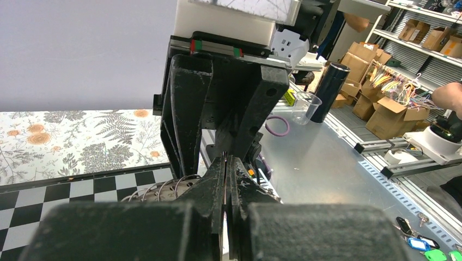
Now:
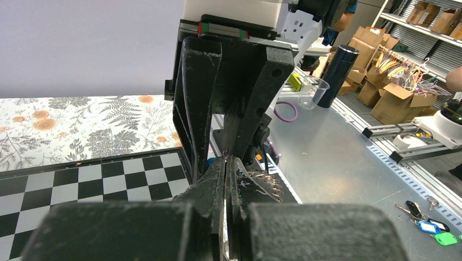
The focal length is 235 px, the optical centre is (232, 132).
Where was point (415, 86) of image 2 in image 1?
[409, 100]
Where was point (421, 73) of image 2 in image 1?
[414, 87]
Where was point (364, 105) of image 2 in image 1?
[359, 118]
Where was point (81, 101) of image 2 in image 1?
[76, 115]
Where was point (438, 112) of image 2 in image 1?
[427, 128]
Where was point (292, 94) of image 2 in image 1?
[286, 109]
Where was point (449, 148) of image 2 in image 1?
[439, 163]
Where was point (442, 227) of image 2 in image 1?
[432, 244]
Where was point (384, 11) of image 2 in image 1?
[377, 27]
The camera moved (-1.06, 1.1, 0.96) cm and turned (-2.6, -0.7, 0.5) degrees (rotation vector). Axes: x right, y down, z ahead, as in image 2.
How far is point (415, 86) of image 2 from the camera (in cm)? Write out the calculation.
In image 1: (409, 100)
Lens distortion: small
Corrected for the turn = (409, 100) rotated by (2.6, 0.7, -0.5) degrees = (415, 87)
Shift in y = 87 − 86 = 1 px, too small to triangulate
Estimated depth ≈ 252.8 cm
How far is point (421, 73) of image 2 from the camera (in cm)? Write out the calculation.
In image 1: (414, 87)
Lens distortion: small
Corrected for the turn = (414, 87) rotated by (2.6, 0.7, -0.5) degrees = (420, 74)
Shift in x = 420 − 421 = -1 px, too small to triangulate
Estimated depth ≈ 279.2 cm
